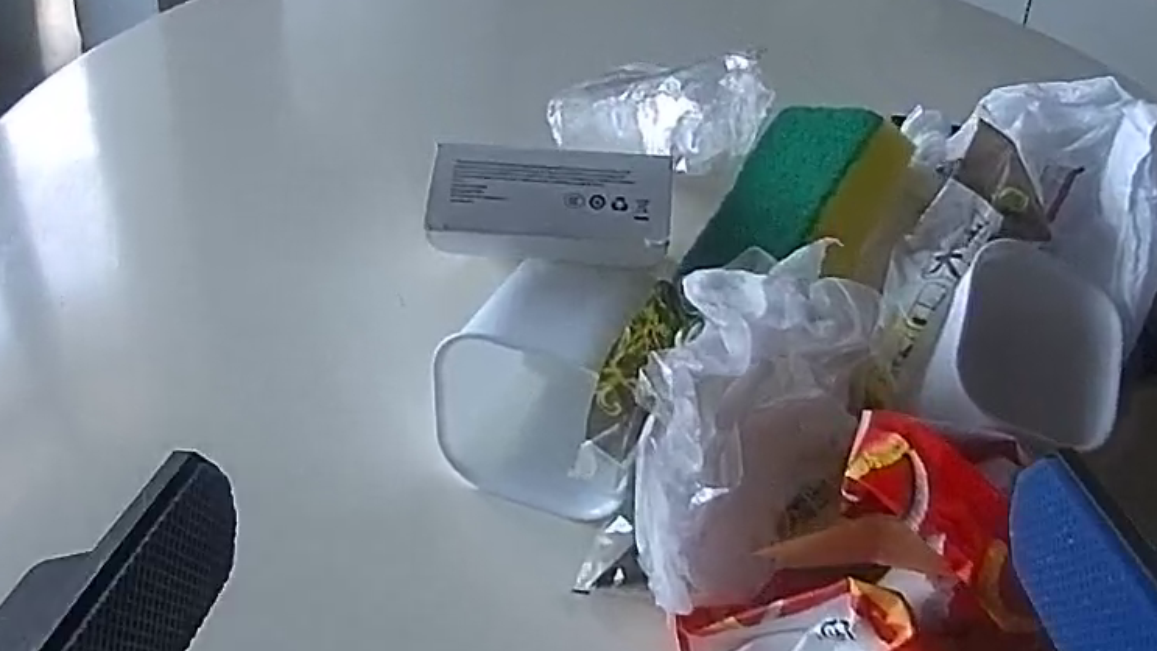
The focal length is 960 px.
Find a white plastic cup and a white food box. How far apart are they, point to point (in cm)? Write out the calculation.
White plastic cup: at (517, 376), depth ~ 24.9 cm
White food box: at (492, 200), depth ~ 27.3 cm
Difference across the image ~ 4.7 cm
Depth difference = 27.3 - 24.9 = 2.4 cm
Total distance = sqrt(difference across the image**2 + depth difference**2) = sqrt(4.7**2 + 2.4**2) = 5.3 cm
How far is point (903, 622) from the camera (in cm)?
18.2
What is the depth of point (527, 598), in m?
0.24
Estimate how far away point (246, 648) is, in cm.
21.9
